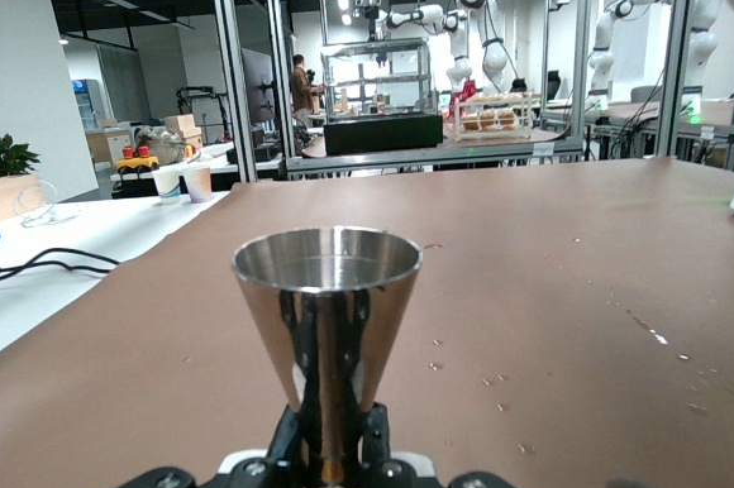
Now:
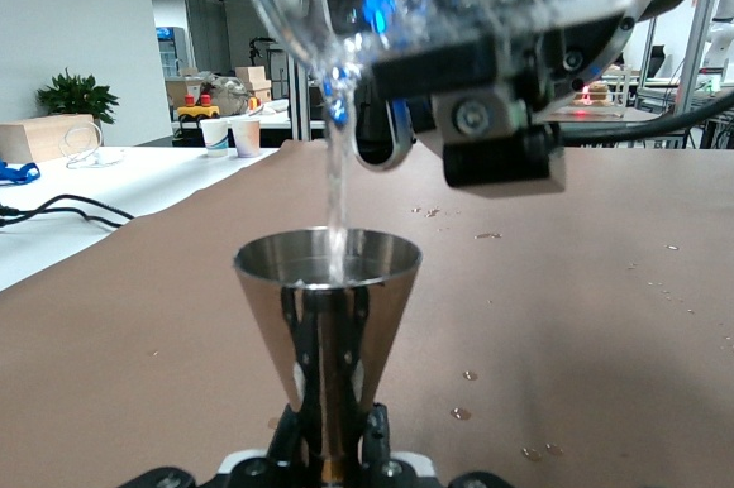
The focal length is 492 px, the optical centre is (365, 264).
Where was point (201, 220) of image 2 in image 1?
[182, 259]
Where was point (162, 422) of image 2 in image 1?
[217, 403]
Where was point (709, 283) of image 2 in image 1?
[603, 262]
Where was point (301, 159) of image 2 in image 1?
[254, 199]
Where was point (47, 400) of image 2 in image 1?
[115, 402]
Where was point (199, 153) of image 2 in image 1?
[152, 202]
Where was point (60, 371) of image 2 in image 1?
[114, 382]
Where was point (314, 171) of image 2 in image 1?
[269, 208]
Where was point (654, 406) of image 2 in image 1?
[569, 344]
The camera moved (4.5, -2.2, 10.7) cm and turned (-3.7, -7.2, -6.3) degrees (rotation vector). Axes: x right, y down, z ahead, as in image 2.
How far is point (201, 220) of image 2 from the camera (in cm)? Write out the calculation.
In image 1: (182, 259)
Lens distortion: small
With the camera's turn undone = (182, 259) rotated by (3.7, 7.2, 6.3) degrees = (252, 212)
Parallax in x = 252 - 201 = 51 px
Pixels from centre = 252 - 365 = -113 px
Depth = (focal length * move right - pixels from centre * move ahead) / parallax = (492 * 4.5 - (-113) * 10.7) / 51 = (2214 - (-1209.1)) / 51 = 3423.1 / 51 = 67.1 cm
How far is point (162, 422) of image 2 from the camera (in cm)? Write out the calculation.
In image 1: (217, 403)
Lens distortion: small
With the camera's turn undone = (217, 403) rotated by (3.7, 7.2, 6.3) degrees = (272, 353)
Parallax in x = 272 - 162 = 110 px
Pixels from centre = 272 - 365 = -93 px
Depth = (focal length * move right - pixels from centre * move ahead) / parallax = (492 * 4.5 - (-93) * 10.7) / 110 = (2214 - (-995.1)) / 110 = 3209.1 / 110 = 29.2 cm
